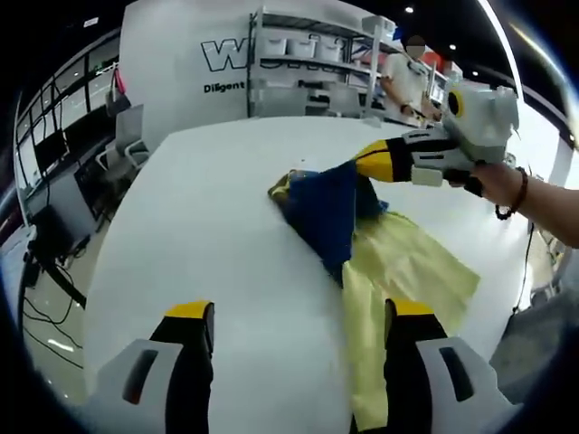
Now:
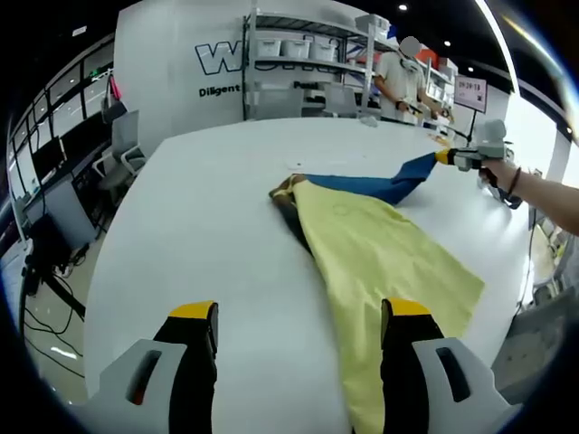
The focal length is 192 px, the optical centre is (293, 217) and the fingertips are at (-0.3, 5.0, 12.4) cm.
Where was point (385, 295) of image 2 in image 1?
[386, 290]
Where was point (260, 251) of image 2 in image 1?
[259, 246]
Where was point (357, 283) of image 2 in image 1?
[356, 277]
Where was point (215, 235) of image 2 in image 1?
[216, 230]
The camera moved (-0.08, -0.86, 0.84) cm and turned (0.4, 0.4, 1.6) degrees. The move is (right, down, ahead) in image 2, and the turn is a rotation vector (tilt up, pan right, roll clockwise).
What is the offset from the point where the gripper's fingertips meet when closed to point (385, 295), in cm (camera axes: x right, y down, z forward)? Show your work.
Match in image 1: (386, 290)
Lens distortion: too large to triangulate
Depth ≈ 20.4 cm
Right of the camera ≈ 11.4 cm
Down from the camera ≈ 9.7 cm
Offset = (right, down, depth) - fingertips = (11.4, 9.7, 20.4) - (-0.3, 5.0, 12.4) = (11.7, 4.7, 8.0) cm
Between the fingers? no
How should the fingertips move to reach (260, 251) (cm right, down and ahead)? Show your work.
Match in image 1: (259, 246)
Lens distortion: small
With the camera's turn undone = (259, 246) rotated by (-0.4, -0.4, -1.6) degrees = (258, 248)
Disparity in y = 248 - 251 = -3 px, too small to triangulate
Depth ≈ 25.9 cm
Right of the camera ≈ -4.6 cm
Down from the camera ≈ 4.8 cm
Offset = (right, down, depth) - fingertips = (-4.6, 4.8, 25.9) - (-0.3, 5.0, 12.4) = (-4.3, -0.2, 13.5) cm
Between the fingers? no
